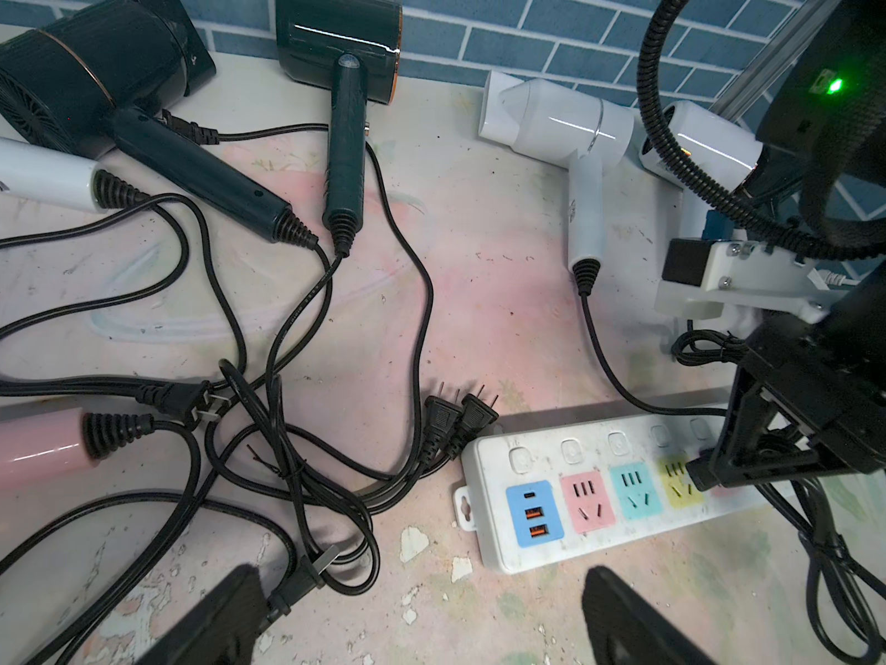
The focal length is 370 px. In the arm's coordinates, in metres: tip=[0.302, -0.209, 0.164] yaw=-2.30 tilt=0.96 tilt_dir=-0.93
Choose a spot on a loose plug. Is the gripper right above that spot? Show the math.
Loose plug: pixel (306, 574)
Going straight down, the gripper lands at: (356, 561)
Error right in the image ~ -0.027 m
Error up in the image ~ -0.006 m
Image right, in the arm's axes = (cos(yaw), sin(yaw)) = (cos(-2.30), sin(-2.30)) = (-0.666, -0.746)
Image up, in the arm's axes = (-sin(yaw), cos(yaw)) = (0.746, -0.666)
Move = error right * image right + error up * image up = -0.027 * (-0.666, -0.746) + (-0.006) * (0.746, -0.666) = (0.014, 0.024) m
Target = tip + move = (0.302, -0.209) + (0.014, 0.024) = (0.316, -0.185) m
Distance to move = sqrt(0.014**2 + 0.024**2) = 0.028 m
Lined up (within 0.02 m)? 0.028 >= 0.02, so no
